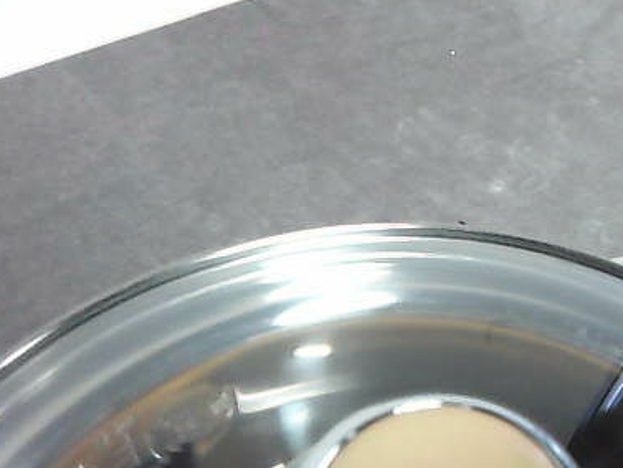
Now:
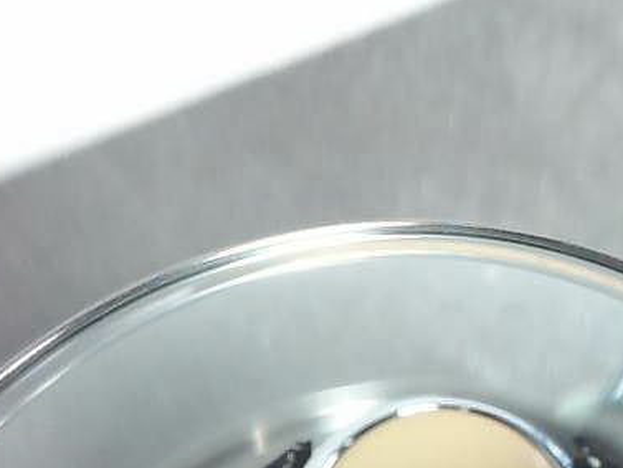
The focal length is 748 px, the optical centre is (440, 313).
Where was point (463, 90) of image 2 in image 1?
[466, 19]
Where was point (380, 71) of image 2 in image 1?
[378, 0]
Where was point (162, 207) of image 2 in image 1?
[137, 123]
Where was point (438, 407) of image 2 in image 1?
moved
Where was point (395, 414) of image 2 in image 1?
moved
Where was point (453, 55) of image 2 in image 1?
out of view
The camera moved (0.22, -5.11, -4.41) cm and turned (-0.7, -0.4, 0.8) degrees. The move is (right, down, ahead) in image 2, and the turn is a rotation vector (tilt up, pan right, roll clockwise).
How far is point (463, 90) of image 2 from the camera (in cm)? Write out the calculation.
Same point in image 1: (466, 19)
Lens distortion: small
With the camera's turn undone = (466, 19) rotated by (0.7, 0.4, -0.8) degrees = (467, 8)
Shift in y = 8 − 90 = -82 px
Pixels from centre = 8 − 313 = -305 px
Depth = (focal length × move down − pixels from centre × move ahead) / shift = (748 × (-5.11) − (-305) × (-4.41)) / (-82) = (-3822.28 − 1345.05) / (-82) = -5167.33 / (-82) = 63.0 cm
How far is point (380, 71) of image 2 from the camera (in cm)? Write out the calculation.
Same point in image 1: (378, 0)
Lens distortion: small
With the camera's turn undone = (378, 0) rotated by (0.7, 0.4, -0.8) degrees = (378, -10)
Shift in y = -10 − 71 = -81 px
Pixels from centre = -10 − 313 = -323 px
Depth = (focal length × move down − pixels from centre × move ahead) / shift = (748 × (-5.11) − (-323) × (-4.41)) / (-81) = (-3822.28 − 1424.43) / (-81) = -5246.71 / (-81) = 64.8 cm
